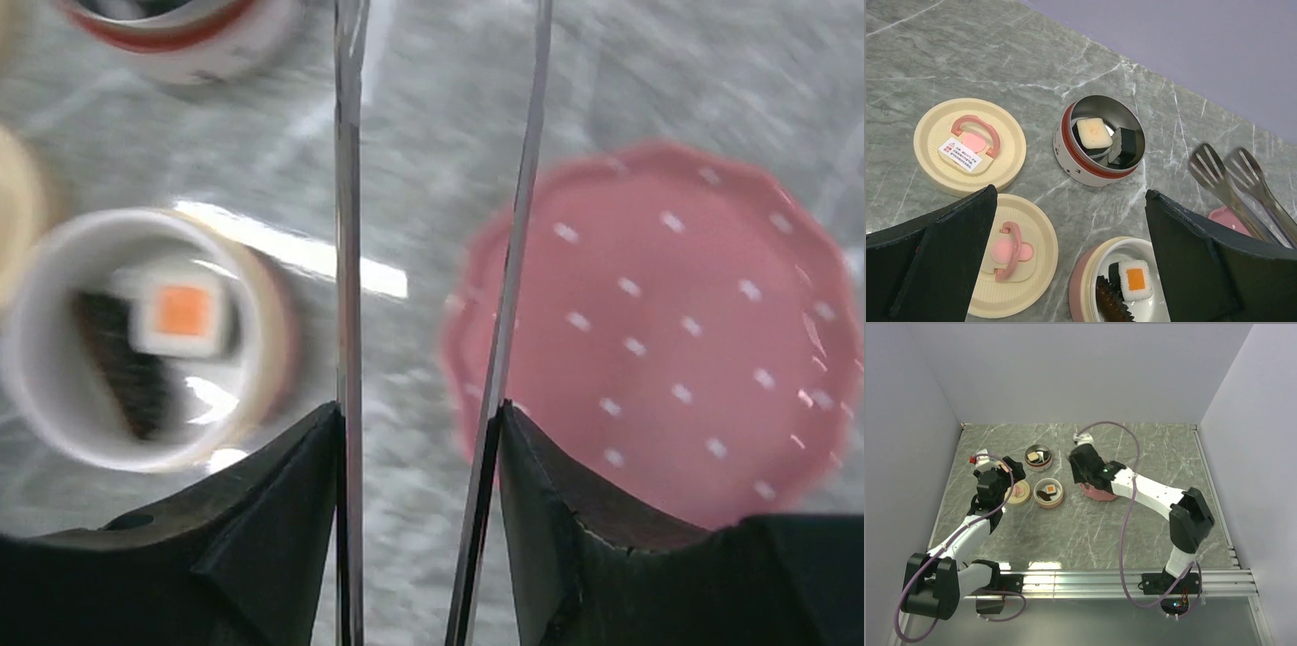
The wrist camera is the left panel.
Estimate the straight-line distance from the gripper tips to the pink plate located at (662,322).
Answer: 17.6 centimeters
